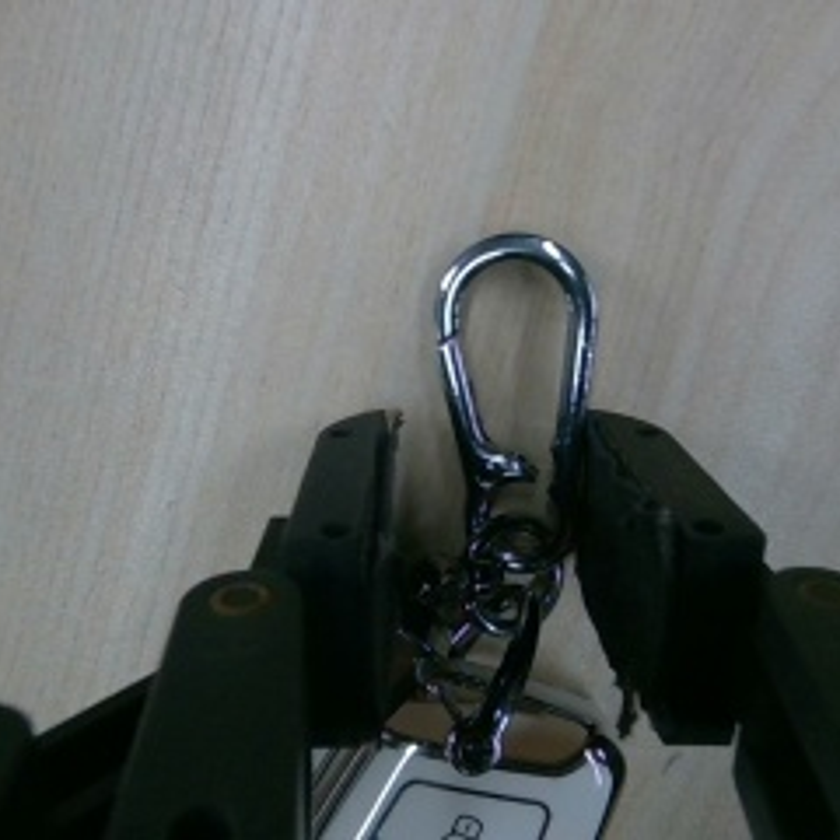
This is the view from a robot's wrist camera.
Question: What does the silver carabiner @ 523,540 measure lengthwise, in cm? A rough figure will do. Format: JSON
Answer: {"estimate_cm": 4}

